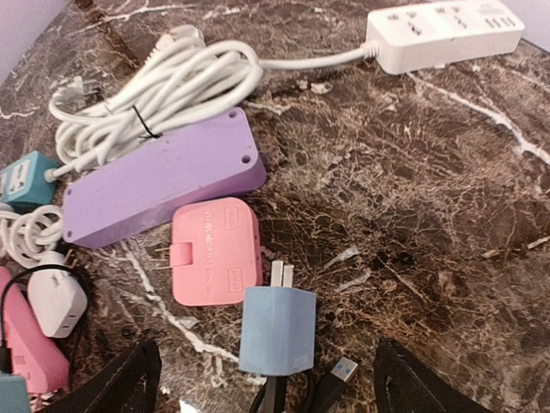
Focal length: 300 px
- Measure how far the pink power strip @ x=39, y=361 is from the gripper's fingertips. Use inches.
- around 7.8 inches
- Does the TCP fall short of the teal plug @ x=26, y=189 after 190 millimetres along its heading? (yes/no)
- no
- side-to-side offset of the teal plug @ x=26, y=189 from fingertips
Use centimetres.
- left: 23.3 centimetres
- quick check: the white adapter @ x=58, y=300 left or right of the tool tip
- left
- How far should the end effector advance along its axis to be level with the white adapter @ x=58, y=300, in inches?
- around 2.8 inches
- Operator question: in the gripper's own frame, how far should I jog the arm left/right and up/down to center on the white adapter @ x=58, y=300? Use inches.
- left: 6.5 inches, down: 2.3 inches
